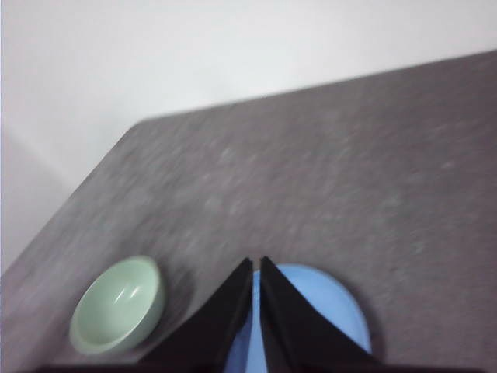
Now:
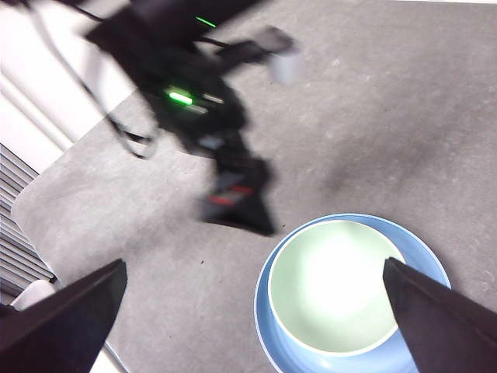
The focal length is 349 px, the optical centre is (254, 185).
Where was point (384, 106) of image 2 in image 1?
[270, 175]
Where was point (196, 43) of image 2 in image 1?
moved
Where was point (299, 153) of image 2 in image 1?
[209, 234]
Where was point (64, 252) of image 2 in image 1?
out of view
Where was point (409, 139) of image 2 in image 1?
[295, 195]
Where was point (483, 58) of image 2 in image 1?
[333, 121]
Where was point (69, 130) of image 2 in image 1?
out of view
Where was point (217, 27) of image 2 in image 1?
moved
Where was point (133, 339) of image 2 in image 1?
out of view
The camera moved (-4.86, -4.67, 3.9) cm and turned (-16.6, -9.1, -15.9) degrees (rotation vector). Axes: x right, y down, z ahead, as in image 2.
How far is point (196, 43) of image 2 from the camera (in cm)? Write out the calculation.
Same point in image 1: it moved, so can't triangulate
Depth ≈ 26.2 cm
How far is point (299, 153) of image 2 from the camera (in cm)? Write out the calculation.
Same point in image 1: (209, 234)
Lens distortion: small
Corrected for the turn = (209, 234) rotated by (16.6, 9.1, 15.9) degrees = (267, 127)
Parallax in x = 267 - 299 = -32 px
Pixels from centre = 267 - 254 = 13 px
Depth = (focal length × move right - pixels from centre × move ahead) / parallax = (349 × (-4.86) - 13 × 3.9) / (-32) = (-1696.14 - 50.7) / (-32) = -1746.84 / (-32) = 54.6 cm
